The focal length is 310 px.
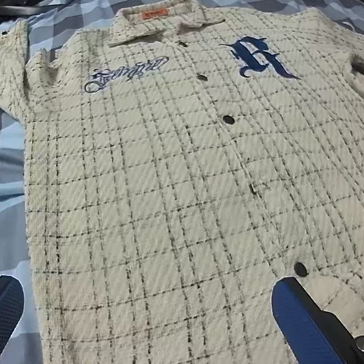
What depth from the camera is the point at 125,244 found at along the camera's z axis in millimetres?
285

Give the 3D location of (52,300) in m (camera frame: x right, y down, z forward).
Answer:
(-0.117, 0.110, 0.250)

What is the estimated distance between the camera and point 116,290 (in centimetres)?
25.9

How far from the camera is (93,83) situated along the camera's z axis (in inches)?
17.93

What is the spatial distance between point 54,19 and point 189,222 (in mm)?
685

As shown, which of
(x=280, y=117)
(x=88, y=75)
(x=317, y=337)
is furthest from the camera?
(x=88, y=75)

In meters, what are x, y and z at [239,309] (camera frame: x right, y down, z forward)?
(0.052, 0.109, 0.244)

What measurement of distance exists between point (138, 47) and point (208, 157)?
296 mm

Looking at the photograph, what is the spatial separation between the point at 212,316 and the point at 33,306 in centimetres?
16.9

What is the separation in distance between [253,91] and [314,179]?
6.30 inches

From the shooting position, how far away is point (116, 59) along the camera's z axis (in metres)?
0.497

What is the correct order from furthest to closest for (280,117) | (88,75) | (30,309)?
(88,75) → (280,117) → (30,309)

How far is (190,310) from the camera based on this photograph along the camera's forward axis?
0.247 m

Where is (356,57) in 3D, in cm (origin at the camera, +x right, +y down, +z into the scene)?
(29.3, -20.3, 41.7)

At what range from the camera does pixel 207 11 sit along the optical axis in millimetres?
575

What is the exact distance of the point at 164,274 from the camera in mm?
267

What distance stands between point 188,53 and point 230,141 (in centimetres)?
21.2

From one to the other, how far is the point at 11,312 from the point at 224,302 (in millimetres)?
195

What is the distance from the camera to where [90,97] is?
1.427 ft

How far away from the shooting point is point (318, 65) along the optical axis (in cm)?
44.1

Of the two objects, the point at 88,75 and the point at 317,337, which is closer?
the point at 317,337

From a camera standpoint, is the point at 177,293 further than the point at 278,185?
No

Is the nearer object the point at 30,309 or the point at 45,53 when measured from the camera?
the point at 30,309
